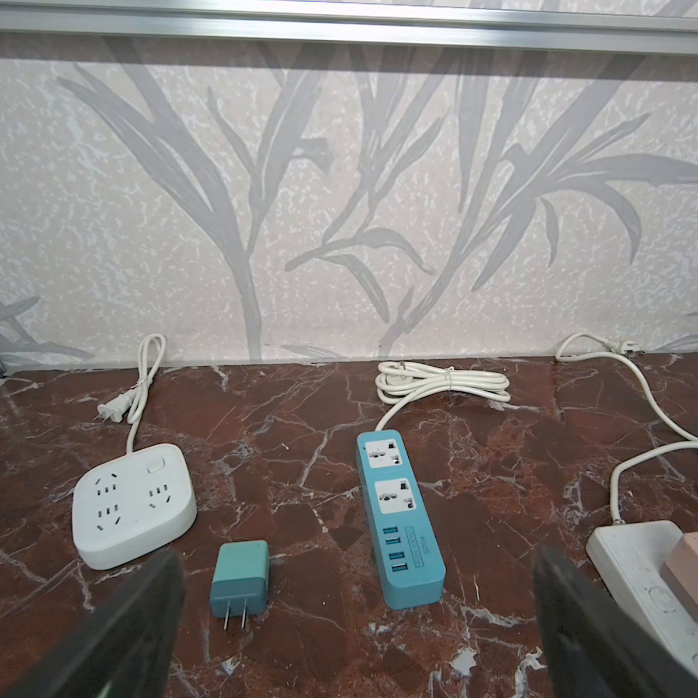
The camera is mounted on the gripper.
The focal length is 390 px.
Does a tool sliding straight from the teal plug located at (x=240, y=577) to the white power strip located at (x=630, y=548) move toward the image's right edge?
yes

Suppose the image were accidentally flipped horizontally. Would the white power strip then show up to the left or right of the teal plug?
left

